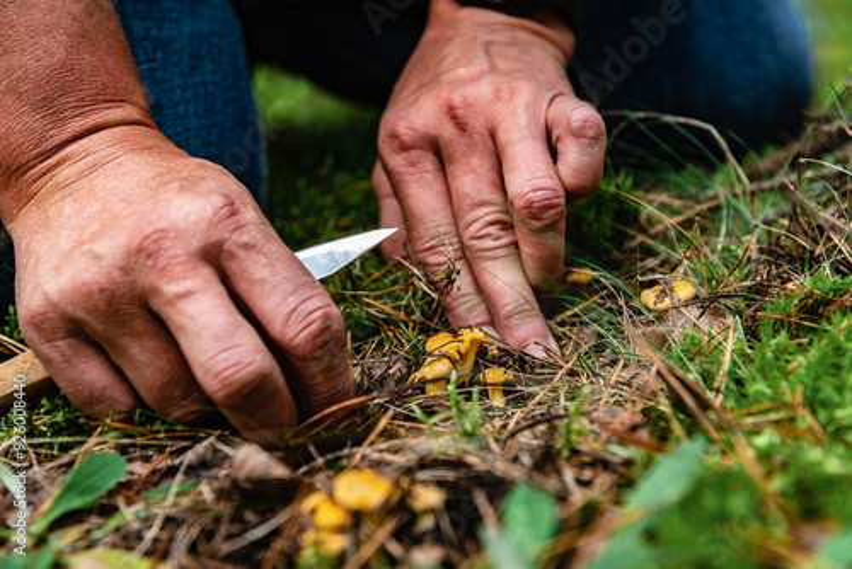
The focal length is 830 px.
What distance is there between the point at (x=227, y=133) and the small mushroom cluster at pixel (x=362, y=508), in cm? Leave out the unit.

35.5

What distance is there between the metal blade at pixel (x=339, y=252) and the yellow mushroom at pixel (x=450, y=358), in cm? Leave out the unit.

7.3

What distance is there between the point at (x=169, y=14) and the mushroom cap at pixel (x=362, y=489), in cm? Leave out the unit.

35.6

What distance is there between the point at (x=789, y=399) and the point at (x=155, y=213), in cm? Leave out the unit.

23.6

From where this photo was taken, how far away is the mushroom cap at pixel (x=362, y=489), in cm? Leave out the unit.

24.8

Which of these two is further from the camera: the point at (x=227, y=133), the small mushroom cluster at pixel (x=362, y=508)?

point at (x=227, y=133)

